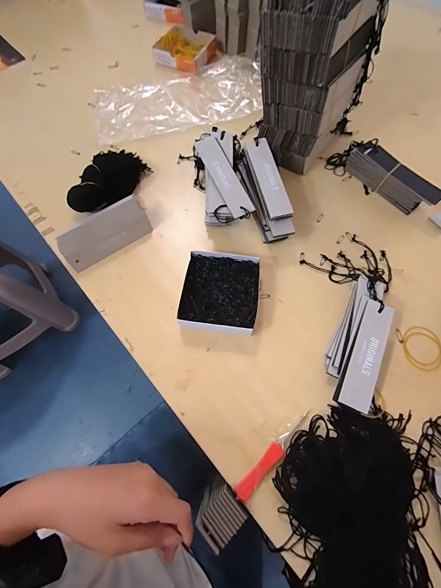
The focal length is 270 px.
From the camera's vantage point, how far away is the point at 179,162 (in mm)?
477

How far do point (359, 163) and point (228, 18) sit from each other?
435mm

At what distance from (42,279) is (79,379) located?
0.440m

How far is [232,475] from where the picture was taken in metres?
0.288

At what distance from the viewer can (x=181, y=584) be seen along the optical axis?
13.12 inches

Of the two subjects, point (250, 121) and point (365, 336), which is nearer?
point (365, 336)

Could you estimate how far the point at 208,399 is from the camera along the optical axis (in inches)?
12.60

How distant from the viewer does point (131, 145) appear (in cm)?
49.8

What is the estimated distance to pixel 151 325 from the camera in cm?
36.1

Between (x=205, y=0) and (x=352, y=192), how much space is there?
1.722ft

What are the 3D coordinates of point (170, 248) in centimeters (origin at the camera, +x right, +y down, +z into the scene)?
(-7.6, -6.9, 40.7)

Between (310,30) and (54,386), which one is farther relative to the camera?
(54,386)

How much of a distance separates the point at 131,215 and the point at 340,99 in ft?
1.166

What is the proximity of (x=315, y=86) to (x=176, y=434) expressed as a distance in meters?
0.548

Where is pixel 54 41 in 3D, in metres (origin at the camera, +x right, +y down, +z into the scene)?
(-0.390, -0.596, 0.637)

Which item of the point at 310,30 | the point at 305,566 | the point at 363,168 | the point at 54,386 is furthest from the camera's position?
the point at 54,386

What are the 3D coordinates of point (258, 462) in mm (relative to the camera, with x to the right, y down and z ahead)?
(41, 181, 290)

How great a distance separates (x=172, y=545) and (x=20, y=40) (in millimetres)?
986

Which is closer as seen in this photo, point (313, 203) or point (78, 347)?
point (313, 203)

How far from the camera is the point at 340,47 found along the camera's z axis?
1.059ft

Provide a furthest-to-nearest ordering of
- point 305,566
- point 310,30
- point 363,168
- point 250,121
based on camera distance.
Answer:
1. point 250,121
2. point 363,168
3. point 310,30
4. point 305,566

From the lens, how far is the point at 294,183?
1.491 ft

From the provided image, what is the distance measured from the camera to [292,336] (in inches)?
13.74
